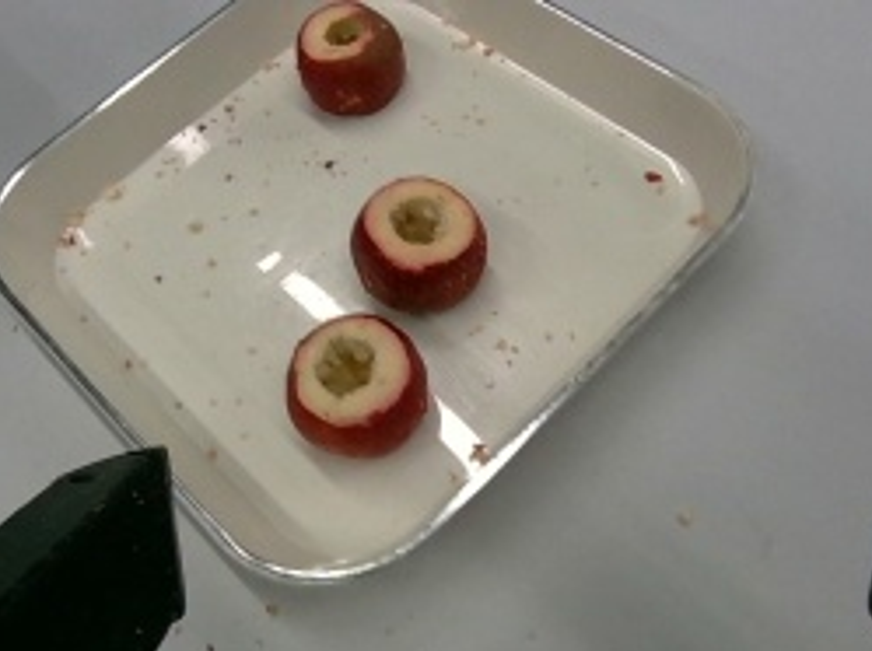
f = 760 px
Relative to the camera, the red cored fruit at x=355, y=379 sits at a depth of 162 millimetres.
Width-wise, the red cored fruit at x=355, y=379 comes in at 28 millimetres.
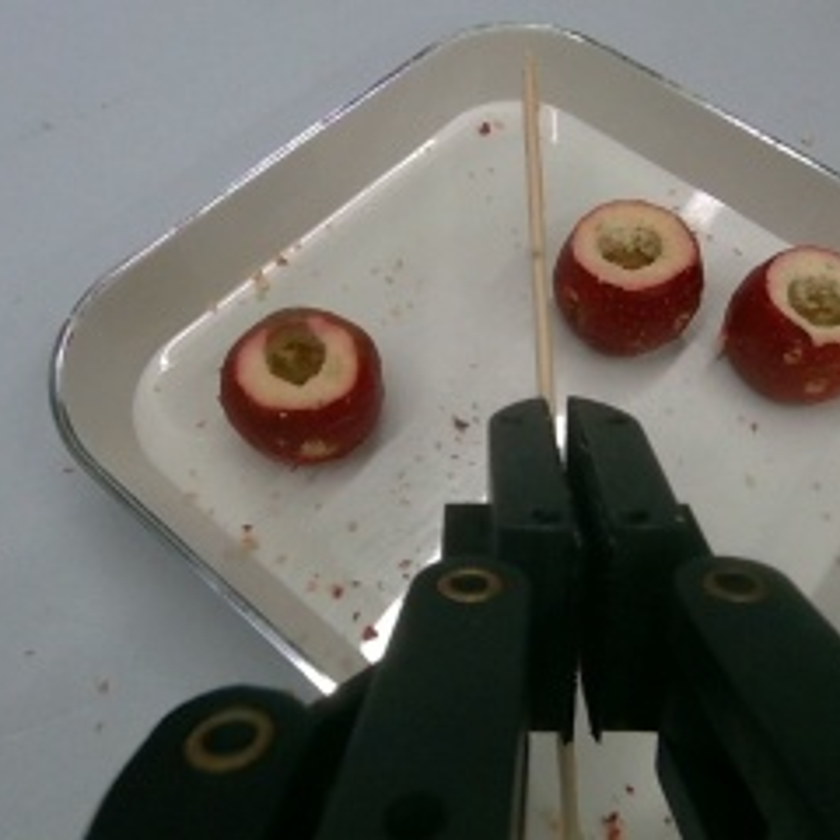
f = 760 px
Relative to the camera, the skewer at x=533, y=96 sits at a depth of 194 millimetres.
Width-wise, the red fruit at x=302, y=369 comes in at 28 millimetres.
